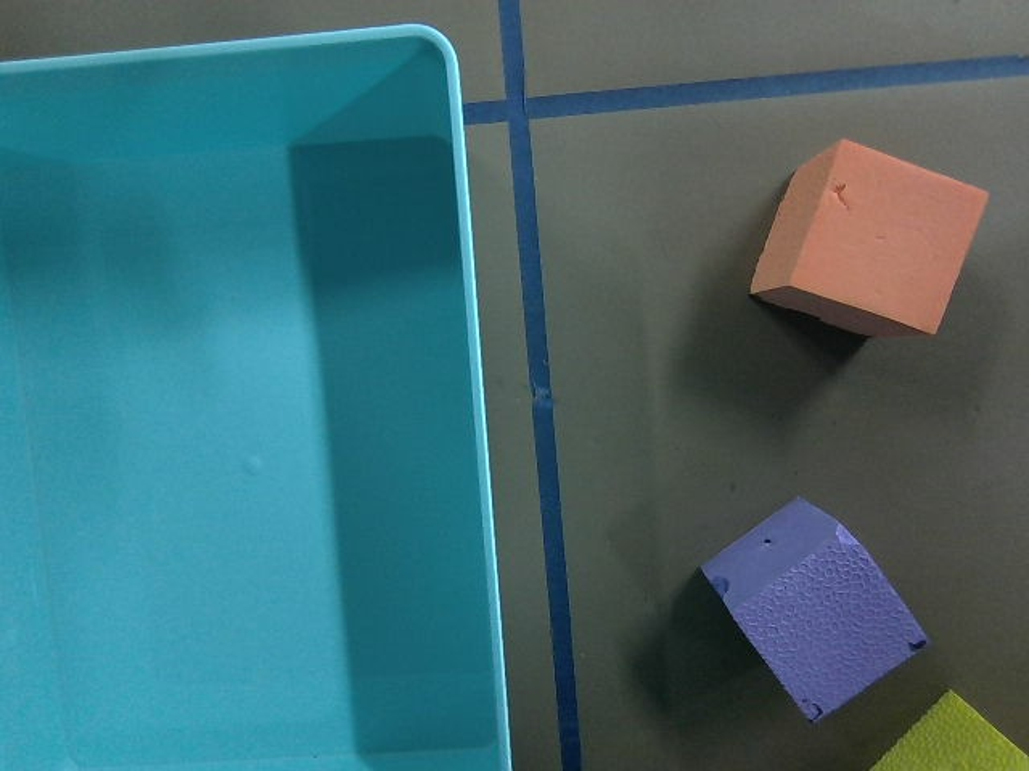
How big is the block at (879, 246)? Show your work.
Actual size ≈ 7.9 cm
Edge pixels: (779, 210), (957, 275)
Size in the image = √((957 - 779)² + (275 - 210)²) = 189 px
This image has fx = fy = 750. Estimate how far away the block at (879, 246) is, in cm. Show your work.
Distance = focal length · actual size / size in the image = 750 · 7.9 / 189 = 31.3 cm
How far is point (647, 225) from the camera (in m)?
0.354
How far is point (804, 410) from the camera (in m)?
0.360
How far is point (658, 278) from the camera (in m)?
0.356
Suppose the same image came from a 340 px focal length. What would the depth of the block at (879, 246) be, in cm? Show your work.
Distance = focal length · actual size / size in the image = 340 · 7.9 / 189 = 14.2 cm
